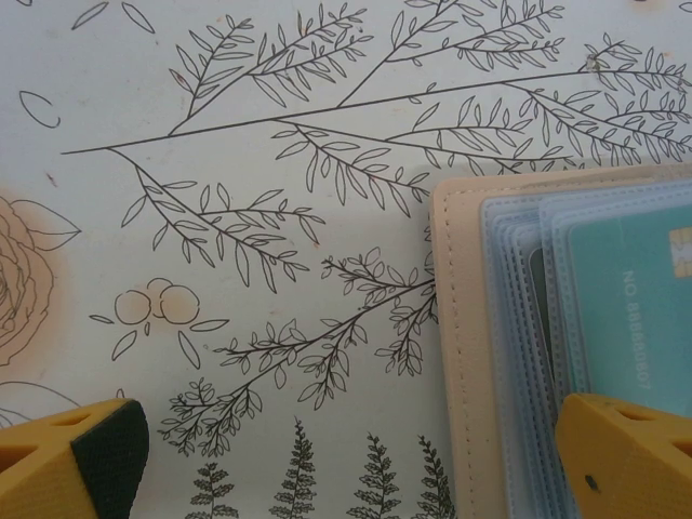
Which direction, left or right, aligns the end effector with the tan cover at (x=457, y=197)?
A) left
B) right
B)

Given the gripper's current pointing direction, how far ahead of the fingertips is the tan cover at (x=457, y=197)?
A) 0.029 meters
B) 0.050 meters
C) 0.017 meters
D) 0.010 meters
A)

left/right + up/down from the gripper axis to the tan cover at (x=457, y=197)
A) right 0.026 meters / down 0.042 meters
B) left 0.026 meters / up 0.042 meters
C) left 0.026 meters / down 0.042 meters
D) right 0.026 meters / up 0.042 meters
D)

